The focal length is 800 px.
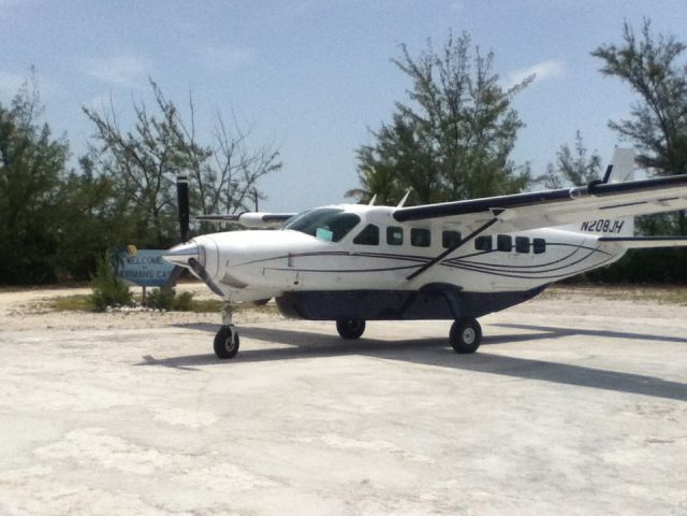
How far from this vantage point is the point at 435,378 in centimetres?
1024

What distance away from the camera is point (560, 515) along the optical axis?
4.80 meters

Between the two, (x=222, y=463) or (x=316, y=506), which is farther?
(x=222, y=463)

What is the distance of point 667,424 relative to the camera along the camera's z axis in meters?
7.51

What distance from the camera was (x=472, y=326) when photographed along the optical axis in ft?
44.1

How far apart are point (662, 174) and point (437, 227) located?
89.6 ft

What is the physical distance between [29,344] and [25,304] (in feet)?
34.1

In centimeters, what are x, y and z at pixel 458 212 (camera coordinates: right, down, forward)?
(194, -77, 1341)

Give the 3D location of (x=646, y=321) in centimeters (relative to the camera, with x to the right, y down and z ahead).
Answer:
(720, 152, 1897)

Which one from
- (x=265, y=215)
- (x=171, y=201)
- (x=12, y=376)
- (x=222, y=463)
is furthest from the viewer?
(x=171, y=201)

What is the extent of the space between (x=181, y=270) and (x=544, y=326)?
9.17 meters

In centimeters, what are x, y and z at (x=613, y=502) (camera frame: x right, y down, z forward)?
(171, 155, 507)

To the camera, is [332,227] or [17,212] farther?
[17,212]

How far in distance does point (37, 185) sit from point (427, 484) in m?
32.0

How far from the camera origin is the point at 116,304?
67.8 feet

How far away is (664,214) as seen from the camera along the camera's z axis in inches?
1503

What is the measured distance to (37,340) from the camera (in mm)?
14008

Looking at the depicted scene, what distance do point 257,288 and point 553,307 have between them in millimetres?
14172

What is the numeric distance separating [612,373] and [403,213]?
15.4 ft

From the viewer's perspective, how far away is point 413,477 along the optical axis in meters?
5.58

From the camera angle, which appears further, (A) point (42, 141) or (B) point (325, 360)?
(A) point (42, 141)

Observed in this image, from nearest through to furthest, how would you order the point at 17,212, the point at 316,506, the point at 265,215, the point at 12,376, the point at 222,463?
1. the point at 316,506
2. the point at 222,463
3. the point at 12,376
4. the point at 265,215
5. the point at 17,212

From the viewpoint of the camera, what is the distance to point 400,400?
28.1ft
